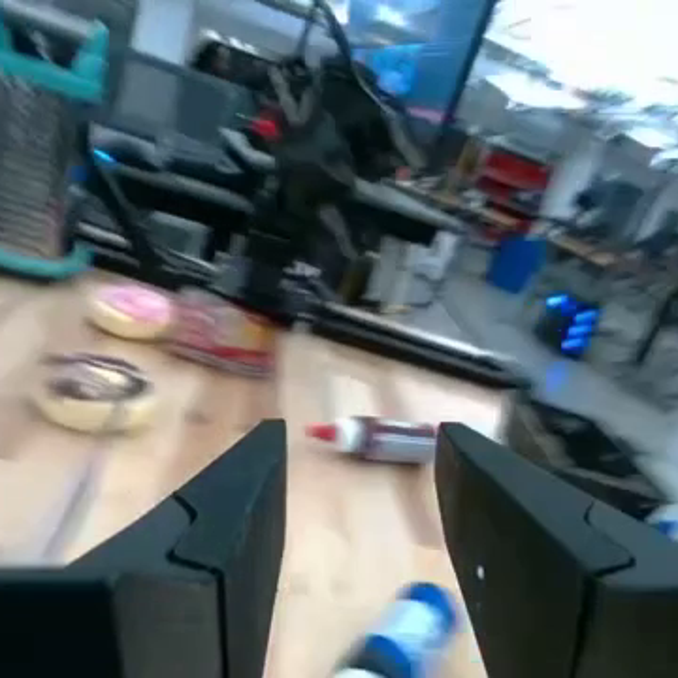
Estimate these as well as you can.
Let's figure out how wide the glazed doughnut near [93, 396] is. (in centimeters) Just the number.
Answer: 7.7
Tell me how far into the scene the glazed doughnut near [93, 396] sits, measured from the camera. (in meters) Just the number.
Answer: 0.410
